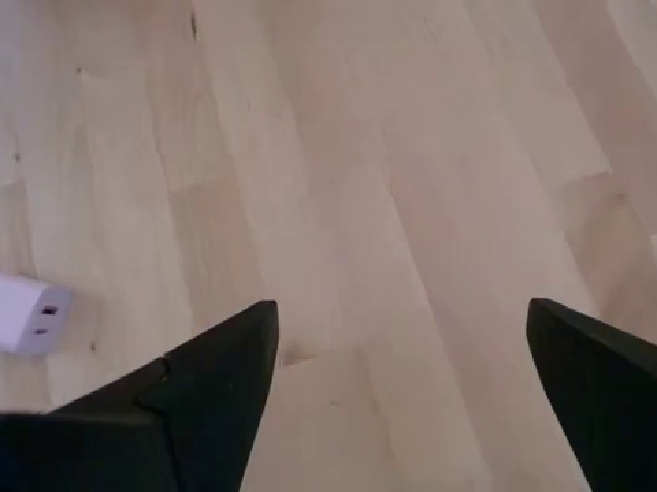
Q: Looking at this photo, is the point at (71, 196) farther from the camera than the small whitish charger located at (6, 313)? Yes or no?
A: Yes.
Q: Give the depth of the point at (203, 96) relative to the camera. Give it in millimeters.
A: 319 mm.
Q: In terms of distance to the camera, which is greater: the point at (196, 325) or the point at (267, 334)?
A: The point at (196, 325).
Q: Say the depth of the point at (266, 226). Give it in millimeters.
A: 291 mm.
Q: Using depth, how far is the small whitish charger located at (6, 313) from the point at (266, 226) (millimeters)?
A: 154 mm.
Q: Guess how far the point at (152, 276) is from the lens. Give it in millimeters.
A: 292 mm.
